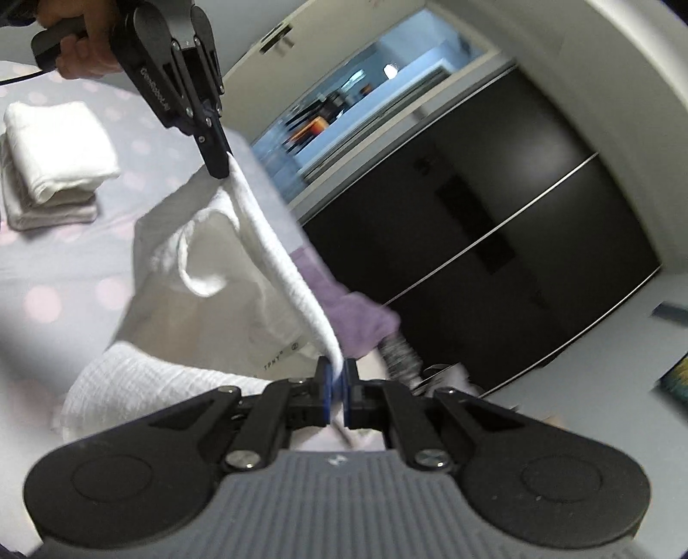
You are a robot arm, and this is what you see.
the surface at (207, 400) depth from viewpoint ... 8.0cm
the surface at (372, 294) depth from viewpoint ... 217.4cm
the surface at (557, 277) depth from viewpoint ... 167.4cm
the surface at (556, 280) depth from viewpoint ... 167.9cm
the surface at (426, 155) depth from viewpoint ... 200.8cm
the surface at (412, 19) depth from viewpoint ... 213.2cm
